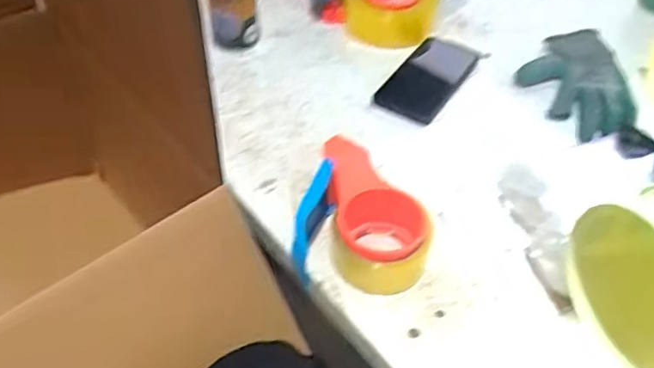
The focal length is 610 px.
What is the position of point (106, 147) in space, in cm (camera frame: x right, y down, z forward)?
(-38.3, -6.4, 105.7)

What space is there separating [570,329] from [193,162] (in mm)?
791

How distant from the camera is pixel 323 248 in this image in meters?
0.60

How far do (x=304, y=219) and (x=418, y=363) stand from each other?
0.16 m

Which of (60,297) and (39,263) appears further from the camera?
(39,263)

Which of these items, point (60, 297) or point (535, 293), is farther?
point (535, 293)

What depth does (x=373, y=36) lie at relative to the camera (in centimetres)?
81.0

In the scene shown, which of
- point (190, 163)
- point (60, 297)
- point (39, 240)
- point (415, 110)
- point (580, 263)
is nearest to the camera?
point (60, 297)

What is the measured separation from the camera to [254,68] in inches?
30.55

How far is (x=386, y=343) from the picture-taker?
0.53 metres

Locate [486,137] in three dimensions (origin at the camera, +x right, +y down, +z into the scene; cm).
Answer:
(18.6, -5.4, 70.5)

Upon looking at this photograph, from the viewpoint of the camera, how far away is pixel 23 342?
0.47 metres

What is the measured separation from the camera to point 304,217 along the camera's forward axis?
1.816 ft

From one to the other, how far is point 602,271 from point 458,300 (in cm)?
12.5

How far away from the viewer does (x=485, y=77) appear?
779 millimetres

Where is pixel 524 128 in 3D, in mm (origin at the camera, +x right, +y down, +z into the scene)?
(232, -65, 713)

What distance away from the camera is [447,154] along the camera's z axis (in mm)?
693

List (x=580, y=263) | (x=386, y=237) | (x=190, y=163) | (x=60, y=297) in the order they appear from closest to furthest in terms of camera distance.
(x=60, y=297) < (x=580, y=263) < (x=386, y=237) < (x=190, y=163)

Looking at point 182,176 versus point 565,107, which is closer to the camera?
point 565,107

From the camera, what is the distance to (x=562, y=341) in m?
0.51

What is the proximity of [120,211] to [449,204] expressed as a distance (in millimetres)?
640

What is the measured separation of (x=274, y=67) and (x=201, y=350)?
14.70 inches

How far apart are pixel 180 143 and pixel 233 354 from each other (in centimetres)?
63.1
